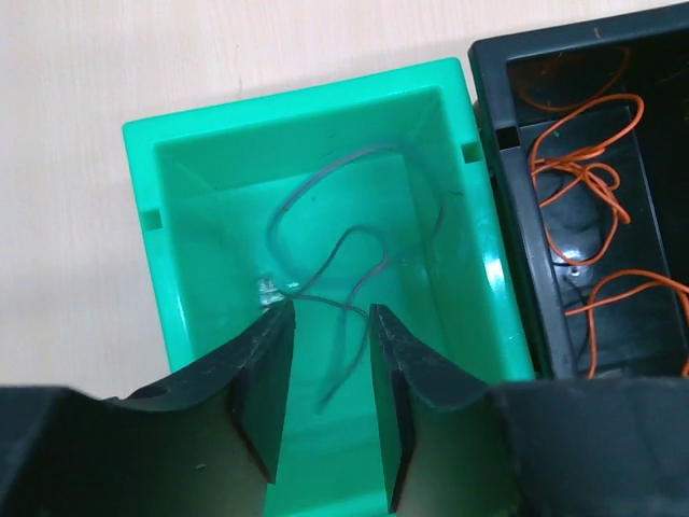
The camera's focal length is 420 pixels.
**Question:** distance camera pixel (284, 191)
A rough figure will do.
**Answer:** Approximately 22 cm.

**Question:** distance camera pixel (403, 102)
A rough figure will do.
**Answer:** Approximately 15 cm.

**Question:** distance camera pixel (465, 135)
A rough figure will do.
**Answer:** Approximately 14 cm.

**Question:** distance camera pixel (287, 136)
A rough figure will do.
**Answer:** Approximately 16 cm.

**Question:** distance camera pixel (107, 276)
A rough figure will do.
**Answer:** Approximately 22 cm.

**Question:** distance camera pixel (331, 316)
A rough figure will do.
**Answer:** Approximately 22 cm.

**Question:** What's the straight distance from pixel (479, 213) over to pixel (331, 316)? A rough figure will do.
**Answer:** Approximately 10 cm.

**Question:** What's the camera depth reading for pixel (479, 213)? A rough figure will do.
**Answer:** Approximately 14 cm.

